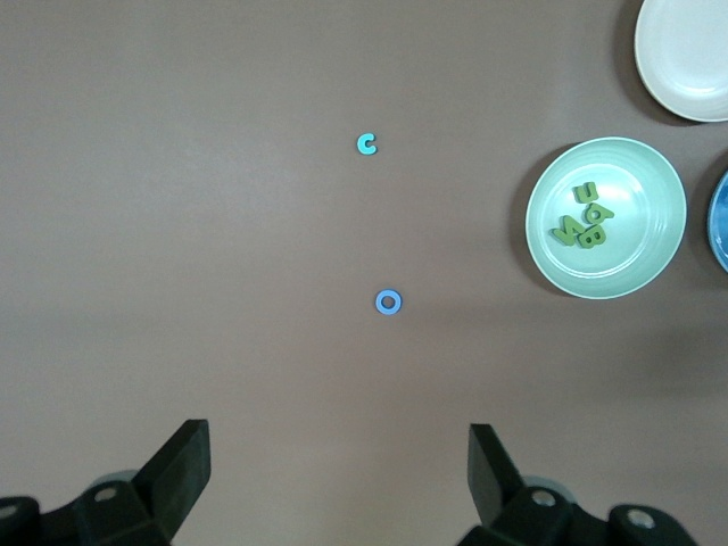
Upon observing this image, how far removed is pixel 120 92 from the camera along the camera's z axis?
21.19 inches

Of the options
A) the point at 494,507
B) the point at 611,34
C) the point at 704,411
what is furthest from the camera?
the point at 704,411

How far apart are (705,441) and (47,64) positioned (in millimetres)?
996

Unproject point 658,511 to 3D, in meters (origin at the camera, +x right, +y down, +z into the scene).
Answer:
(0.065, 0.052, 0.097)

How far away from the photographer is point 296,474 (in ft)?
2.04

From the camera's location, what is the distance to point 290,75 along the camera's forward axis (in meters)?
0.54

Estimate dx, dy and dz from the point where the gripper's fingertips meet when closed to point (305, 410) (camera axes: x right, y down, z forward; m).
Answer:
(-0.075, 0.120, 0.442)

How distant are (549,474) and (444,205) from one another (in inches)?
16.14

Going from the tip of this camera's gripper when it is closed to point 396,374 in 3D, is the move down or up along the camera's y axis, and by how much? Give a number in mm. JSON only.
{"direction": "down", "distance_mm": 69}

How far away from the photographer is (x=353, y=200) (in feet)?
1.84

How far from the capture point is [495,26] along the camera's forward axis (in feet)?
1.72

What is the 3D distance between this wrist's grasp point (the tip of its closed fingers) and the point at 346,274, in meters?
0.42

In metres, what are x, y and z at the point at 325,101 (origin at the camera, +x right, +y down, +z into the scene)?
(-0.051, -0.216, 0.540)

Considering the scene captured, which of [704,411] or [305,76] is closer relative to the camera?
[305,76]

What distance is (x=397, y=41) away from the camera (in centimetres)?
52.8

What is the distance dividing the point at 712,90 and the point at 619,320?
0.987ft

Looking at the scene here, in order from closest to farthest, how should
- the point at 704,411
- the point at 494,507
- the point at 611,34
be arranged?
1. the point at 494,507
2. the point at 611,34
3. the point at 704,411

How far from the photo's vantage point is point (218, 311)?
0.58m

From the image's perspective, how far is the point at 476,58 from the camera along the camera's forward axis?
531 mm

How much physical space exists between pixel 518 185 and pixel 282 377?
39.8 centimetres

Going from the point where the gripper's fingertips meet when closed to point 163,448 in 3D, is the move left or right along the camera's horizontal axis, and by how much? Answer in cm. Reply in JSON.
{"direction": "left", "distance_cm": 4.9}

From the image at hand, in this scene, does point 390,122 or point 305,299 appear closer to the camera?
point 390,122

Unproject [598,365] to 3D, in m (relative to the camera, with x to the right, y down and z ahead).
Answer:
(0.314, 0.119, 0.595)

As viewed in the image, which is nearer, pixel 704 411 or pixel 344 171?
pixel 344 171

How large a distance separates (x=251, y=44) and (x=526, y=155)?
362 mm

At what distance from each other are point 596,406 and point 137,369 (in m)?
0.63

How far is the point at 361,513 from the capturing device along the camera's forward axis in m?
0.63
